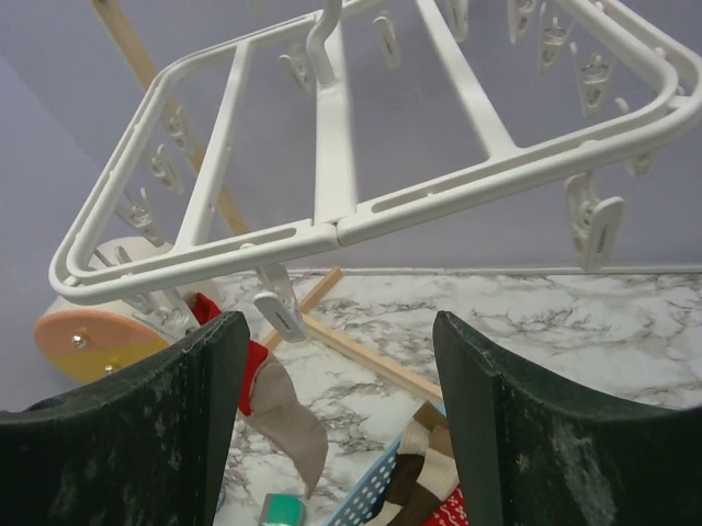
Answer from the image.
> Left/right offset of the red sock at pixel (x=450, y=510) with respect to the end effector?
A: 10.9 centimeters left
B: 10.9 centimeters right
B
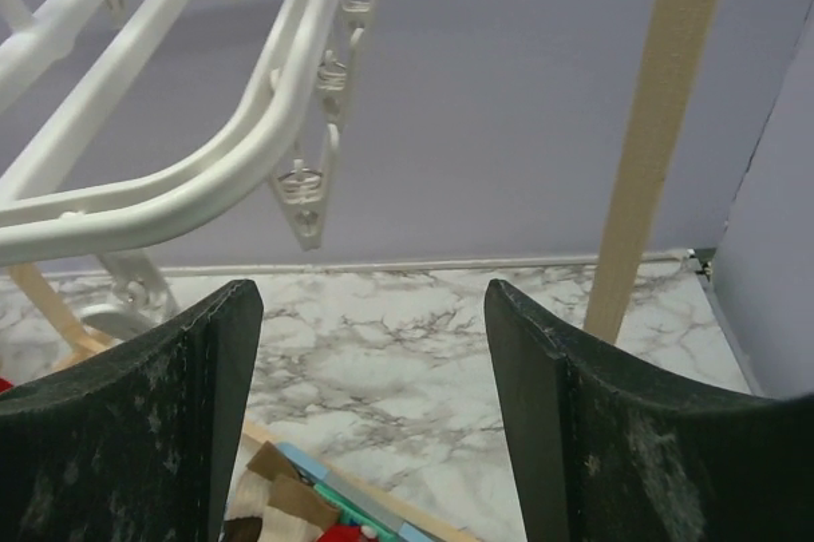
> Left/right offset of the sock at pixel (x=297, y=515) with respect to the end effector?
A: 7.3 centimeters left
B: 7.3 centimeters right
A
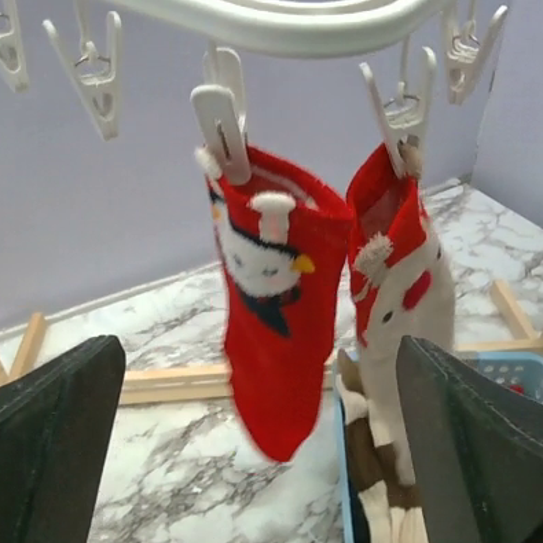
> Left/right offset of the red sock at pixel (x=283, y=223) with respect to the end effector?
0.7 centimeters right
